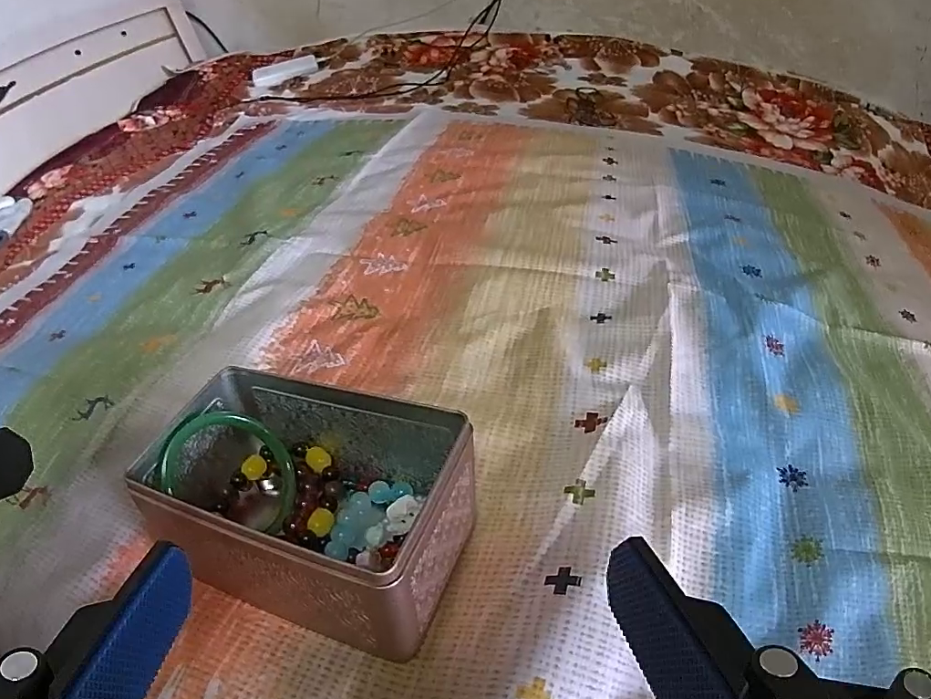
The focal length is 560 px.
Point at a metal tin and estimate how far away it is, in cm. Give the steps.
Location: (422, 443)
Opposite edges: (259, 606), (342, 390)
Apparent span = √((342 − 259)² + (606 − 390)²) = 231 px
Real span ≈ 11.0 cm
Distance = focal length × real span ÷ apparent span = 560 × 11.0 ÷ 231 = 26.7 cm
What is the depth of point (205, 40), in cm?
116.2
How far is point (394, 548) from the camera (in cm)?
26.2
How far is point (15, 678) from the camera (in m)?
0.061
